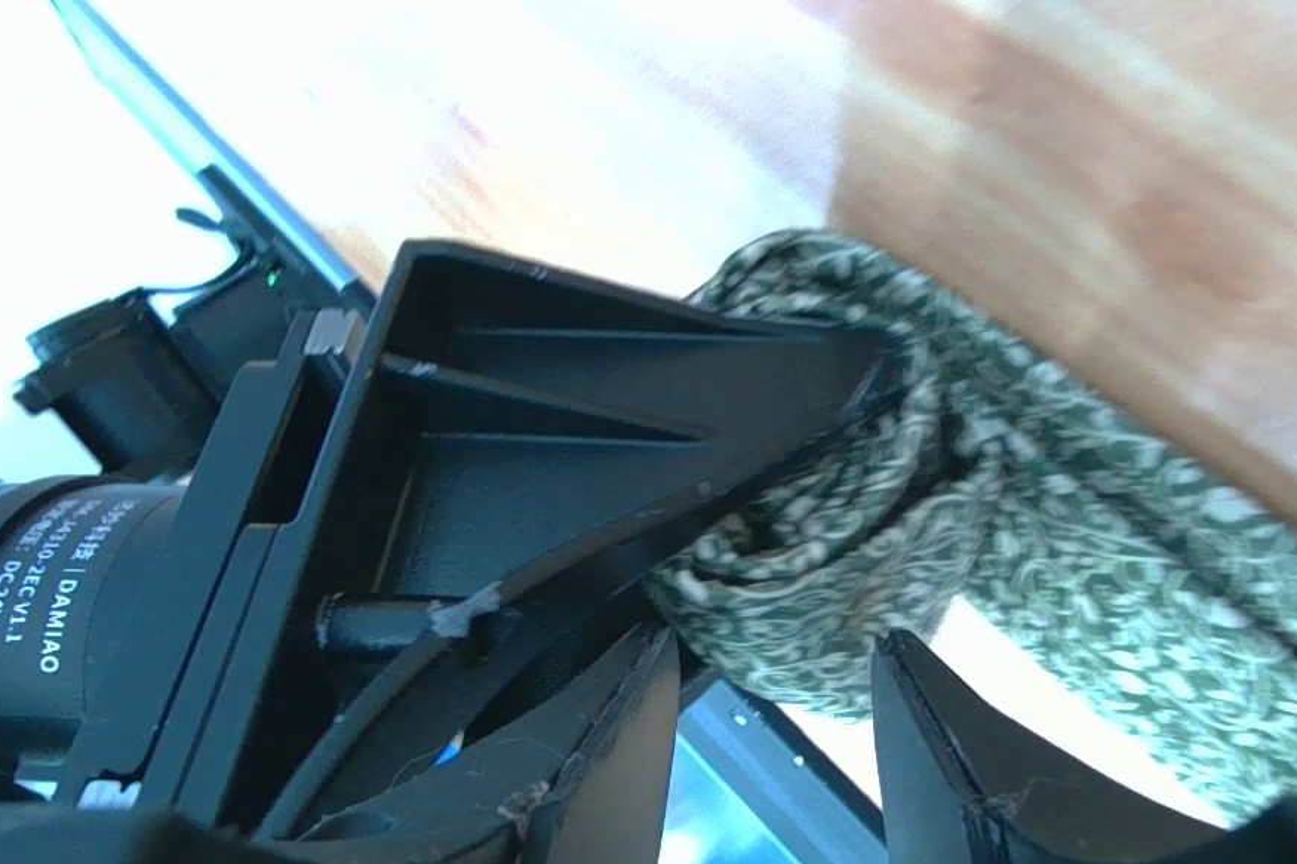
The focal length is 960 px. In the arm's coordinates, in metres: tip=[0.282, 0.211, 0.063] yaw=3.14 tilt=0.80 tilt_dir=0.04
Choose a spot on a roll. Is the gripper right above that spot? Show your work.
Roll: pixel (839, 523)
Spot straight below the gripper: (977, 464)
Gap right in the image ≈ -0.003 m
Gap up in the image ≈ 0.009 m (measured in the arm's xy plane; from this camera angle, the point appears below the landing spot)
Image right, in the arm's axes = (cos(yaw), sin(yaw)) = (cos(3.14), sin(3.14)) = (-1.000, 0.002)
Image up, in the arm's axes = (-sin(yaw), cos(yaw)) = (-0.002, -1.000)
Move = gap right · image right + gap up · image up = -0.003 · (-1.000, 0.002) + 0.009 · (-0.002, -1.000) = (0.003, -0.009) m
New position = tip + move = (0.282, 0.211) + (0.003, -0.009) = (0.285, 0.202) m
Distance to move = √(0.003² + (-0.009)²) = 0.009 m
Lined up (within 0.02 m)? 0.009 < 0.02, so yes
